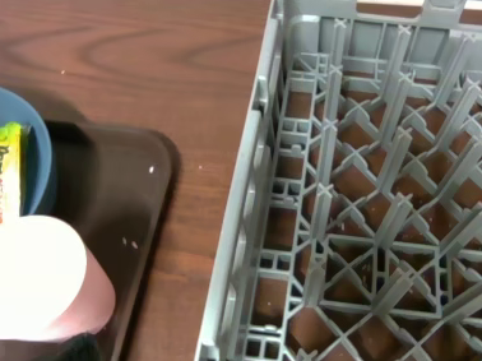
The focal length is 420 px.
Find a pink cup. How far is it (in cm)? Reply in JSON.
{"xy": [33, 288], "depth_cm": 24.1}
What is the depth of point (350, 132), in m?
0.395
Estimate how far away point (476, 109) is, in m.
0.411
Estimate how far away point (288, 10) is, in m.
0.373
